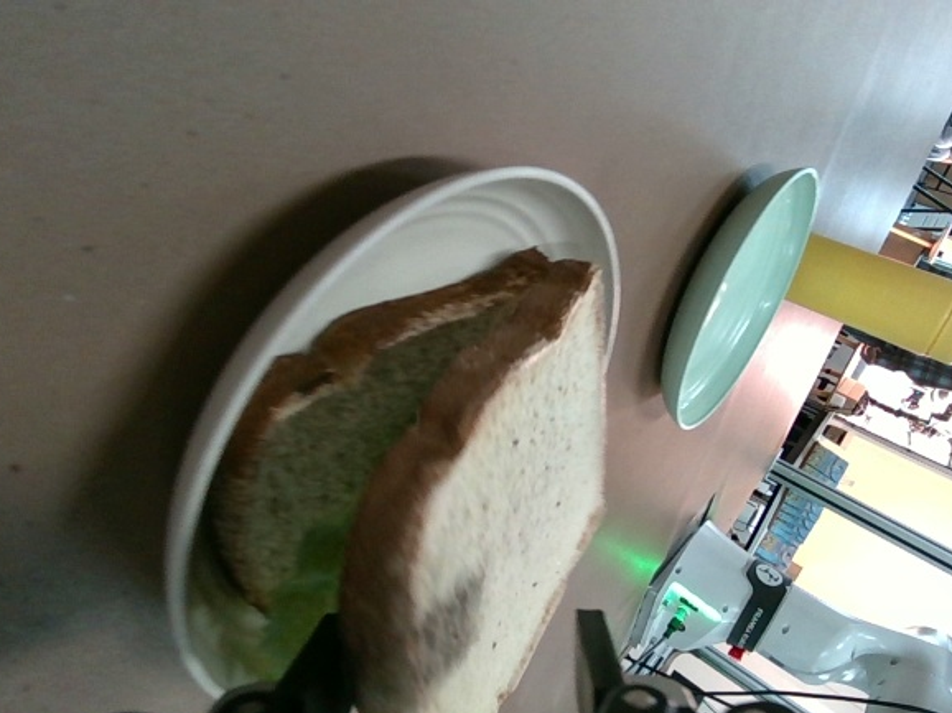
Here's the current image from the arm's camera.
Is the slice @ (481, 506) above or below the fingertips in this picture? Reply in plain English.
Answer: The slice @ (481, 506) appears above the fingertips in the picture.
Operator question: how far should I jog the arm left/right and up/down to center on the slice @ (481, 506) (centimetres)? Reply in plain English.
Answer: In the plane at right angles to the fingers, the tool must move to align with the slice @ (481, 506) by 0.4 centimeters right and 3.7 centimeters up.
